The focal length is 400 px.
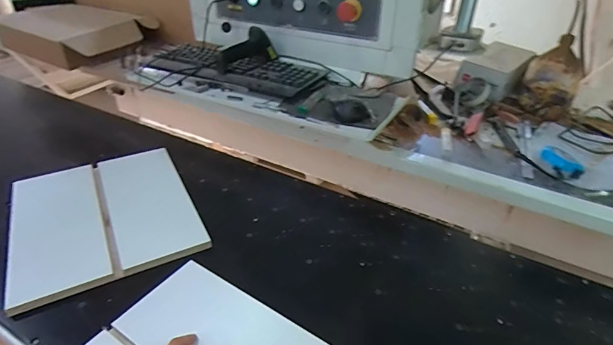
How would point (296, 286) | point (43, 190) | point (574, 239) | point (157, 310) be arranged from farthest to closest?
point (43, 190) → point (574, 239) → point (296, 286) → point (157, 310)

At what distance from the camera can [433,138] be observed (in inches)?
35.26

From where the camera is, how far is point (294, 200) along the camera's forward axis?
0.928 meters

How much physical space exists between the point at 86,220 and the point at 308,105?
104.9 centimetres

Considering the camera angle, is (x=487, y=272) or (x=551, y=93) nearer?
(x=487, y=272)

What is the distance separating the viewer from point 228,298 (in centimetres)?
66.4

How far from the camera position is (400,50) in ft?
2.844

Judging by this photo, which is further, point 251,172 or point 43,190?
point 43,190

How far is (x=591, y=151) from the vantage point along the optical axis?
0.870 metres

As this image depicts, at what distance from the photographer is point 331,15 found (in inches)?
35.22

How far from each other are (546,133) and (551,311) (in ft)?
1.363

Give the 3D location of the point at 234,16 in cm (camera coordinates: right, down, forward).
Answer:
(-18.1, -39.3, 102.1)

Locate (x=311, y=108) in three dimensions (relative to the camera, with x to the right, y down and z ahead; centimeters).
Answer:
(1.0, -13.4, 84.1)

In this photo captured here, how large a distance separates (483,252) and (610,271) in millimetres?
476

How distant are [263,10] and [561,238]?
3.140 ft

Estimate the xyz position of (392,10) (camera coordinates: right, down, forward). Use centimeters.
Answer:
(17.5, -33.0, 82.4)

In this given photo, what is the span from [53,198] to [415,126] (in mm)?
1136

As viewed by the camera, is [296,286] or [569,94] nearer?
[296,286]

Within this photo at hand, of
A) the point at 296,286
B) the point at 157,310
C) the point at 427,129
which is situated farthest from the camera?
the point at 427,129

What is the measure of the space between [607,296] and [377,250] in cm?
41.3

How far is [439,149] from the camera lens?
86.8cm

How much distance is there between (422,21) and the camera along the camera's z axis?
32.37 inches

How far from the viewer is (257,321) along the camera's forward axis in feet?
2.067
